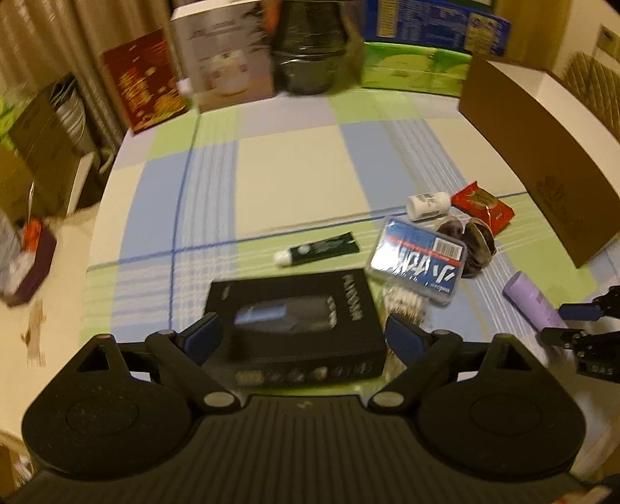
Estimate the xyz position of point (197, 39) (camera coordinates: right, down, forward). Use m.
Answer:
(-0.157, -0.305, 0.322)

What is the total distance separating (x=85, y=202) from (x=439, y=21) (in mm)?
1273

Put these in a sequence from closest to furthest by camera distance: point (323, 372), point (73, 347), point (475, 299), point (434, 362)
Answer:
1. point (434, 362)
2. point (323, 372)
3. point (475, 299)
4. point (73, 347)

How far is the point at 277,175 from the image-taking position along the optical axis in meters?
0.345

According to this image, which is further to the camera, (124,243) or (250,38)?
(250,38)

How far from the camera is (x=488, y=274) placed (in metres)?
0.262

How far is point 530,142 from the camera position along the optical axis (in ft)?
0.948

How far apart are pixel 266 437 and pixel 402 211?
29.7 centimetres

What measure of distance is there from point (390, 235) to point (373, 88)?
352mm

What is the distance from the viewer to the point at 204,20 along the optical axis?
299 mm

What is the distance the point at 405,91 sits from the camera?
1.501 ft

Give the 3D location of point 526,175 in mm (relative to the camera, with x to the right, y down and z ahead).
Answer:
(321, -103, 317)

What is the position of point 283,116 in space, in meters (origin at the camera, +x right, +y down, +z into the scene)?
(-0.032, -0.200, 0.413)

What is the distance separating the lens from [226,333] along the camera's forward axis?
0.185 meters

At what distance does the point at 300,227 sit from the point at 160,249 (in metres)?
0.159

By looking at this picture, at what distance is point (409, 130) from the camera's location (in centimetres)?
39.1

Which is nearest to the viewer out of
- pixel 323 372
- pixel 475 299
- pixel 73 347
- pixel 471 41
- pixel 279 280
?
pixel 323 372

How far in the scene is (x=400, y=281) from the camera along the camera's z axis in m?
0.239

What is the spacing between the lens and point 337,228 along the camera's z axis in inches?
11.84

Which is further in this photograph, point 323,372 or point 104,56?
point 104,56

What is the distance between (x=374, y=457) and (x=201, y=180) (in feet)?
1.181

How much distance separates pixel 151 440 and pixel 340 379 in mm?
163
